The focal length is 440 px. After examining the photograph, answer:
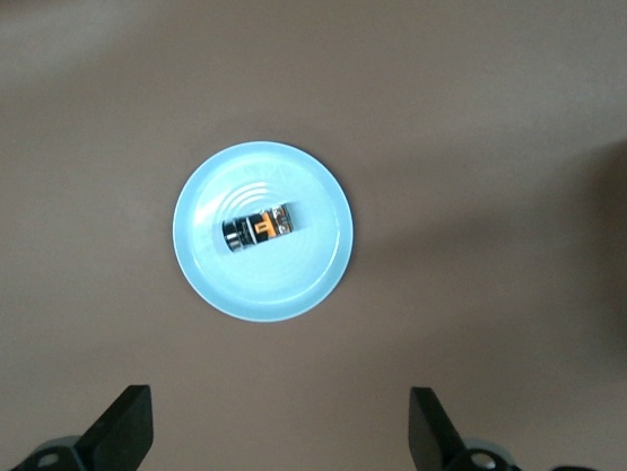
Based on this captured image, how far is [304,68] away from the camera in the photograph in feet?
1.473

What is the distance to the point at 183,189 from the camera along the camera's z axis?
447 millimetres

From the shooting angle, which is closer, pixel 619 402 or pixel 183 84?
pixel 183 84

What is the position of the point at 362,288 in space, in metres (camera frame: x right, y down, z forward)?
(0.052, 0.057, 0.473)

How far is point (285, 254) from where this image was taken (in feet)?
1.526

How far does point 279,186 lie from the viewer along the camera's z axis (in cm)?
45.6

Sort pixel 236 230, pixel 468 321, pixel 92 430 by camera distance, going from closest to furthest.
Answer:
pixel 92 430, pixel 236 230, pixel 468 321

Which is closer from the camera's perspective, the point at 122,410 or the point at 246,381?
the point at 122,410

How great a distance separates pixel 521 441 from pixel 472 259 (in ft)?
0.719

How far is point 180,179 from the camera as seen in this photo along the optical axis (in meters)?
0.462

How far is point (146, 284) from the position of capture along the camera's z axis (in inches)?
18.67

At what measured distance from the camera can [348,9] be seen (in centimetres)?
44.3

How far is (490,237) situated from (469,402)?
0.611ft

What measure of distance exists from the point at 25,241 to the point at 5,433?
228mm

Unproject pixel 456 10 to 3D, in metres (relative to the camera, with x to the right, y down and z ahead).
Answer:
(0.144, -0.225, 0.442)

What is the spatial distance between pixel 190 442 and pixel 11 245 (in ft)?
0.969

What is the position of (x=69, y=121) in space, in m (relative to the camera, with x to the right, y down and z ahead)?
(-0.256, -0.120, 0.456)

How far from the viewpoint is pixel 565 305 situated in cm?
47.3

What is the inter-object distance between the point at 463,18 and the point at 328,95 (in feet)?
0.508

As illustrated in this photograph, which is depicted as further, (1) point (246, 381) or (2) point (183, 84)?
(1) point (246, 381)

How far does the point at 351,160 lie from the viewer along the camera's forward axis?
0.459 meters

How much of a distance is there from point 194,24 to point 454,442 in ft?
1.491

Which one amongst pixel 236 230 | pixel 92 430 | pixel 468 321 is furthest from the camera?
pixel 468 321
